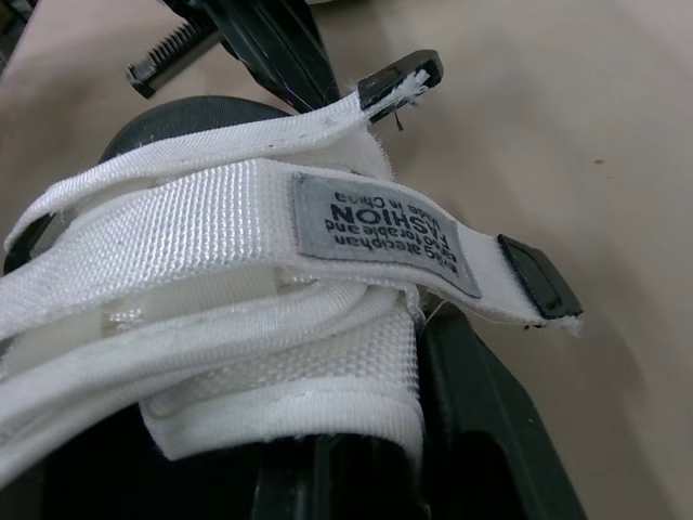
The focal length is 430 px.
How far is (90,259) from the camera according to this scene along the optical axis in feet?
0.203

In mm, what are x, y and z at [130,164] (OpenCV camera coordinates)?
(-40, -18, 76)

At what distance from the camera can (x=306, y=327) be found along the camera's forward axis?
6.0 centimetres

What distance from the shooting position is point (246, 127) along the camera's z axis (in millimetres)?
84

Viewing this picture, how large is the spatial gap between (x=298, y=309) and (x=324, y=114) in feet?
0.151

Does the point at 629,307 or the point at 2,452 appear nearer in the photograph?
the point at 2,452

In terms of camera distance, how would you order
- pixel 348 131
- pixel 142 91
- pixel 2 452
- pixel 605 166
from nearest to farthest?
pixel 2 452 → pixel 348 131 → pixel 605 166 → pixel 142 91

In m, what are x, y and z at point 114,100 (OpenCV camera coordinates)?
(-0.127, -0.087, 0.226)

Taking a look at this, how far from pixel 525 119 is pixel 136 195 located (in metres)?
0.140

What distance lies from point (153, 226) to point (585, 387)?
0.327 ft

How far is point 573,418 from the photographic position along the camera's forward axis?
0.097 meters

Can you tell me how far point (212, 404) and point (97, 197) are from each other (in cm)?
4.4

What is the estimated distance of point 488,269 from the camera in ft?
0.299

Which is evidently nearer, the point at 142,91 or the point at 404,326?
the point at 404,326

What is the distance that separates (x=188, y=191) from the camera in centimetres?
6.5

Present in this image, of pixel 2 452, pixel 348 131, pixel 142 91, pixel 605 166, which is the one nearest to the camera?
pixel 2 452

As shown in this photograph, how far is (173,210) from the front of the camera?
0.064 m

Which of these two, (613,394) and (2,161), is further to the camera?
(2,161)

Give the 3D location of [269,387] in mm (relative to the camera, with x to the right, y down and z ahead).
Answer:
(-11, 17, 58)

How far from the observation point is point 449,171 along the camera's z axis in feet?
0.484

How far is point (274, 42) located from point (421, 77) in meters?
0.072

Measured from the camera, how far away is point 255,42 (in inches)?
5.52

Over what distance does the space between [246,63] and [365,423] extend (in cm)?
13.0
